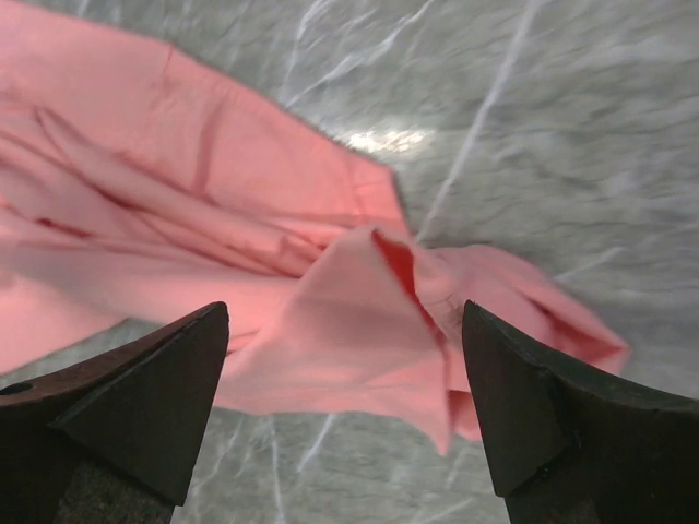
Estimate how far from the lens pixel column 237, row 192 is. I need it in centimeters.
About 25.3 centimeters.
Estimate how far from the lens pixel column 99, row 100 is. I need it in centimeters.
About 27.8 centimeters.
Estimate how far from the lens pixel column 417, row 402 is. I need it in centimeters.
About 21.0 centimeters.
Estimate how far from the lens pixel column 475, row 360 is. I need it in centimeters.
About 13.1 centimeters.
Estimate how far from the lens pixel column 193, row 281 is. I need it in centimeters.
About 21.8 centimeters.
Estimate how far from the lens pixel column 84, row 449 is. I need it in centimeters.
About 7.3 centimeters.
